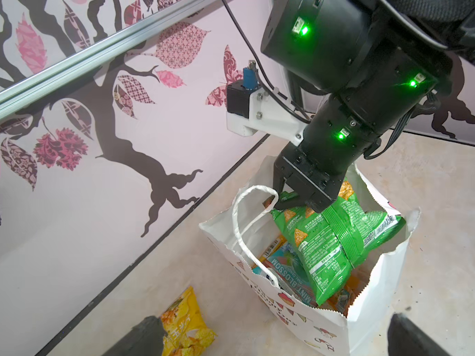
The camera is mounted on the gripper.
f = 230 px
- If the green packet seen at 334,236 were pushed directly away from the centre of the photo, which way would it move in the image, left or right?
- Right.
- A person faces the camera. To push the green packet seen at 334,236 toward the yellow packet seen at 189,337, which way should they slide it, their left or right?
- Right.
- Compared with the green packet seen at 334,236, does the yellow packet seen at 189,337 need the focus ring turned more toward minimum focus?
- No.
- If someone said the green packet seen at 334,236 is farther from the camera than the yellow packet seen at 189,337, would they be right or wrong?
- Wrong.
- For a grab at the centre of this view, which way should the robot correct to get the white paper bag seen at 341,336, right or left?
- Right.
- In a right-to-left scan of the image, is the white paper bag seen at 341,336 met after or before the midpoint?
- Before.
